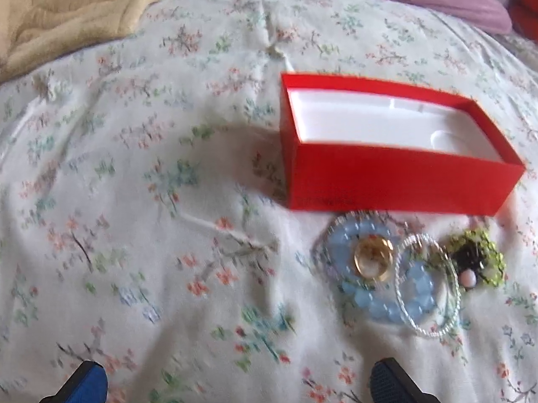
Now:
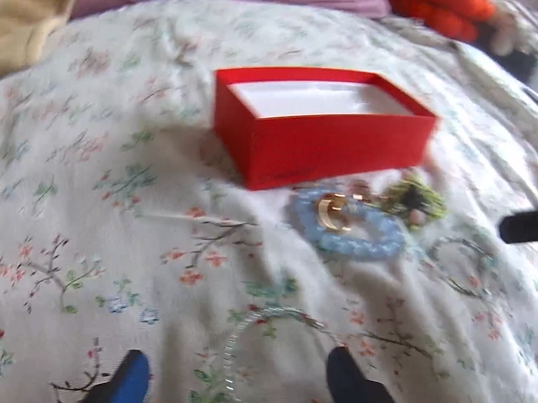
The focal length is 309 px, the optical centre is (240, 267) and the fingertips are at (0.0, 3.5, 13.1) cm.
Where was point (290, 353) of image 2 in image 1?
[253, 389]
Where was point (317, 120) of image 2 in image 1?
[377, 150]
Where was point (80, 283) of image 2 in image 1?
[105, 267]
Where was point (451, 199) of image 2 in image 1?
[517, 266]
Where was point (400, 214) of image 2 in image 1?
[449, 271]
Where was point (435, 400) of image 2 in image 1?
out of view
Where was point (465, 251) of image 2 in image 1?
[509, 333]
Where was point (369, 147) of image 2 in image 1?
[436, 187]
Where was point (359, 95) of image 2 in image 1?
[446, 121]
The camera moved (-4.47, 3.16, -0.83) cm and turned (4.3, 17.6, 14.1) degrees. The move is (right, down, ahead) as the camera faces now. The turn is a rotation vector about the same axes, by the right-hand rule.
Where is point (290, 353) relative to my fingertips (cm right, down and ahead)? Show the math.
Match in image 1: (253, 389)
Lens distortion: small
Corrected for the turn = (253, 389) rotated by (-4.3, -17.6, -14.1) degrees = (191, 424)
Parallax in x = 191 − 290 = -99 px
Pixels from centre = 191 − 240 = -49 px
Depth = (focal length × move right − pixels from centre × move ahead) / parallax = (309 × (-4.47) − (-49) × (-0.83)) / (-99) = (-1381.23 − 40.67) / (-99) = -1421.9 / (-99) = 14.4 cm
Right of the camera ≈ 2.4 cm
Down from the camera ≈ 4.2 cm
From the fingertips = (right, down, depth) − fingertips = (2.4, 4.2, 14.4) − (0.0, 3.5, 13.1) = (2.4, 0.7, 1.3) cm
Between the fingers? maybe
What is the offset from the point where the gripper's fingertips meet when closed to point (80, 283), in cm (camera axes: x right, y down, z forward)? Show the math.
Match in image 1: (105, 267)
Lens distortion: large, but it mostly cancels out here
Corrected for the turn = (105, 267) rotated by (-4.3, -17.6, -14.1) degrees = (-23, 347)
Parallax in x = -23 − 80 = -103 px
Pixels from centre = -23 − 240 = -263 px
Depth = (focal length × move right − pixels from centre × move ahead) / parallax = (309 × (-4.47) − (-263) × (-0.83)) / (-103) = (-1381.23 − 218.29) / (-103) = -1599.52 / (-103) = 15.5 cm
Right of the camera ≈ -8.9 cm
Down from the camera ≈ 0.9 cm
From the fingertips = (right, down, depth) − fingertips = (-8.9, 0.9, 15.5) − (0.0, 3.5, 13.1) = (-8.9, -2.6, 2.4) cm
Between the fingers? no
